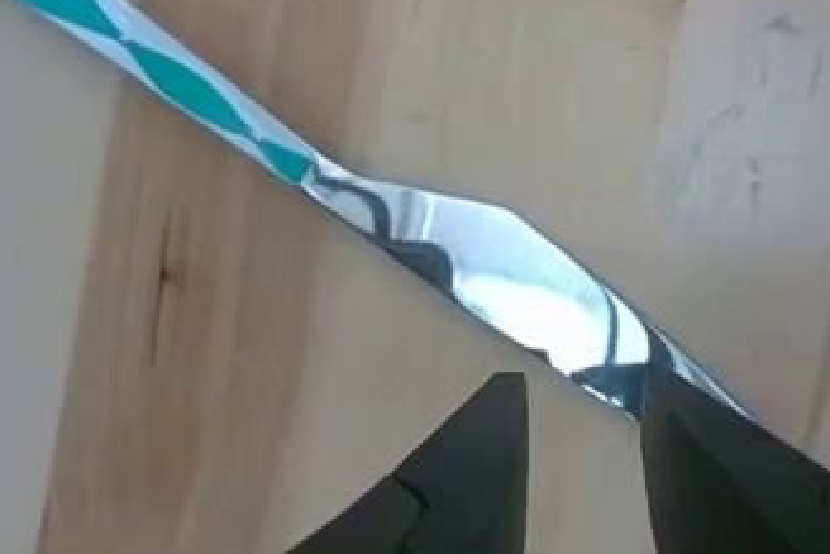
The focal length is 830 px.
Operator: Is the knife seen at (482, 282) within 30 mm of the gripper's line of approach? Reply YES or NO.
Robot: YES
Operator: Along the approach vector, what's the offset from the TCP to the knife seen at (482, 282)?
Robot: About 1.5 in along the axis.
